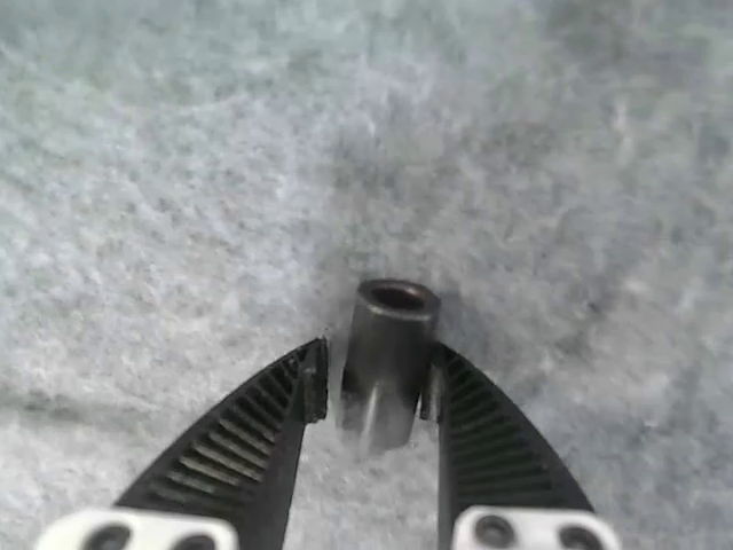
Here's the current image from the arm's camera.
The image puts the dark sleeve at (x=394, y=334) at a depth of 10.7 cm.
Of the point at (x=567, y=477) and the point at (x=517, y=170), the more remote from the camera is the point at (x=517, y=170).
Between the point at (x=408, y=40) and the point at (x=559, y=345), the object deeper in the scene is the point at (x=559, y=345).
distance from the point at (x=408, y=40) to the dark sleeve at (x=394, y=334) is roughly 5.8 cm
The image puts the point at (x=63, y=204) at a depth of 11.5 cm.
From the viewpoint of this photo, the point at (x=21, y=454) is 14.0 cm away.
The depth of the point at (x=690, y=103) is 10.3 cm.
